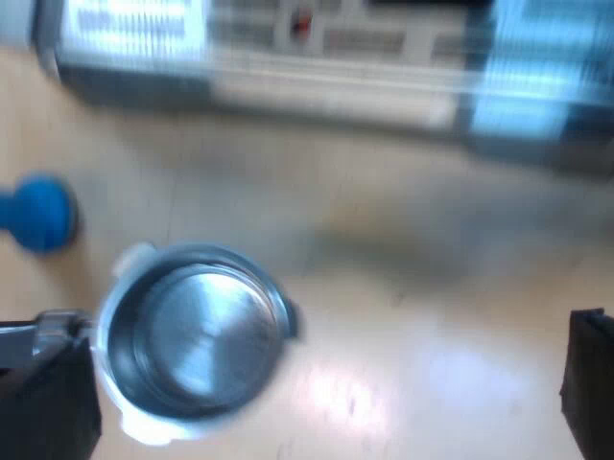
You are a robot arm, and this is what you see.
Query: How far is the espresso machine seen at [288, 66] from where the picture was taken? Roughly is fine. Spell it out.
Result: twenty-seven centimetres
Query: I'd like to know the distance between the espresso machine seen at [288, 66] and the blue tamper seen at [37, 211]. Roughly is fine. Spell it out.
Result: twenty centimetres
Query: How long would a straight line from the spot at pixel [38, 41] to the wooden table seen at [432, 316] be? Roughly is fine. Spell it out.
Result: twenty-six centimetres
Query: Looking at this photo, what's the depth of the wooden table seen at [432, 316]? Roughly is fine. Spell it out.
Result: thirty centimetres
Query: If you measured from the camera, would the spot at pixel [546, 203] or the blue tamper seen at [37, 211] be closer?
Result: the spot at pixel [546, 203]
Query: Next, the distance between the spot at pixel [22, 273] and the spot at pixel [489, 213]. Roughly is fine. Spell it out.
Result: thirty centimetres
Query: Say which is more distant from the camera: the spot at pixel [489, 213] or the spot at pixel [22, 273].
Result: the spot at pixel [22, 273]
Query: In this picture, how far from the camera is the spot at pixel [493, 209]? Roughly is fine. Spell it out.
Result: twenty-nine centimetres
